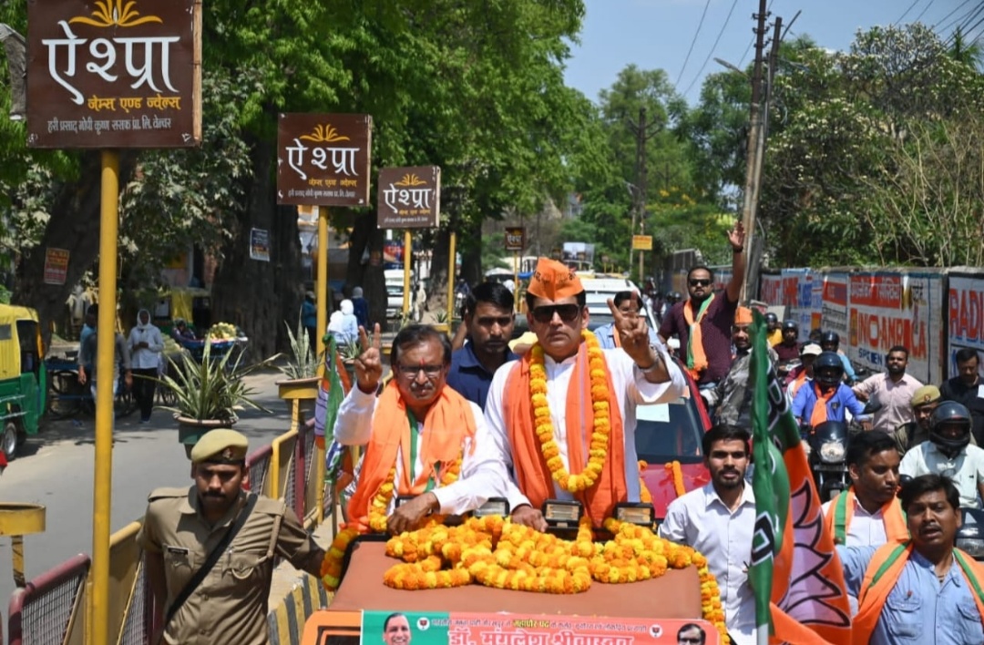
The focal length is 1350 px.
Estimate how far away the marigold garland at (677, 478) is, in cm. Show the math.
Edge pixels: (671, 461), (683, 494)
Actual size ≈ 20.8 cm
Size in the image = sqrt((683 - 671)^2 + (494 - 461)^2) = 35 px
Distance from the camera = focal length * actual size / size in the image = 1350 * 20.8 / 35 = 802.3 cm
